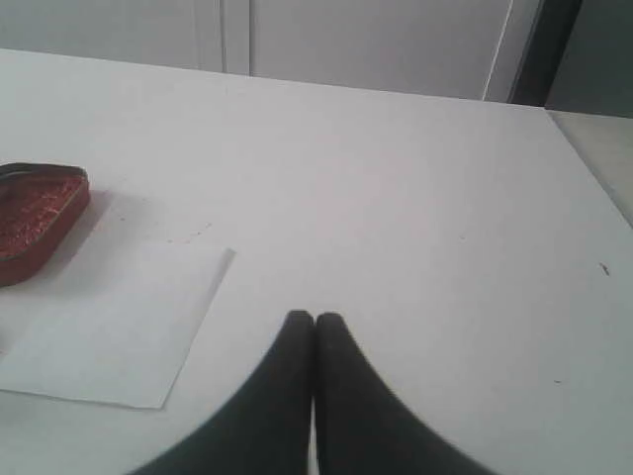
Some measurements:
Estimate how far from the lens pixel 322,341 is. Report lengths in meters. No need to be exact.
Approximately 0.10 meters.

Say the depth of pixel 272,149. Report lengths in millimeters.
Roughly 530 millimeters from the viewpoint.

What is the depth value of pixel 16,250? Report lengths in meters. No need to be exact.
I'd estimate 0.36 meters.

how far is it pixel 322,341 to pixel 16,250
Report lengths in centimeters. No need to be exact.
Straight line: 34 centimeters.

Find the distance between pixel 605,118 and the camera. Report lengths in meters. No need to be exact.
I'd say 0.65 meters.

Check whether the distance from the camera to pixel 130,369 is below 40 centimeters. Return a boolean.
true

